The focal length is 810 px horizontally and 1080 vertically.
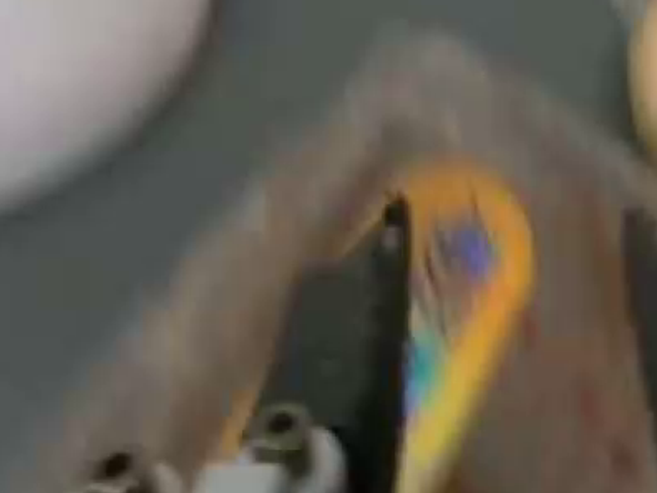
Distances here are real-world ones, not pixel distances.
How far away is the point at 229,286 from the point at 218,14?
0.317 ft

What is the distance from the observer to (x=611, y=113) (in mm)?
262

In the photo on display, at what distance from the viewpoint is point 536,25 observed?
29.0 cm

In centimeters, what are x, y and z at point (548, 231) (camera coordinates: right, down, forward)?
(6.5, -0.3, 23.3)

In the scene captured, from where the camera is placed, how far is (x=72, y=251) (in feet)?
0.752

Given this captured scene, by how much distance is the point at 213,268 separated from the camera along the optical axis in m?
0.225

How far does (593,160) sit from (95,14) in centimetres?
14.9

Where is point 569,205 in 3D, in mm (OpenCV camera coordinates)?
(73, -10, 238)

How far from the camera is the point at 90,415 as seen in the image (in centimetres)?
20.0

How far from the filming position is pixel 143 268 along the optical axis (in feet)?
0.741

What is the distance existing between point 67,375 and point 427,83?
0.131 m

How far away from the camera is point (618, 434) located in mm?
193

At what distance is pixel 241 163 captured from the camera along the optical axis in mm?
248

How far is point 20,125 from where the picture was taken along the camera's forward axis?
23.3 cm

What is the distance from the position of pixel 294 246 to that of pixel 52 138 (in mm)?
72

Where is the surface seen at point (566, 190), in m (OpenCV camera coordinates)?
(0.073, -0.013, 0.242)
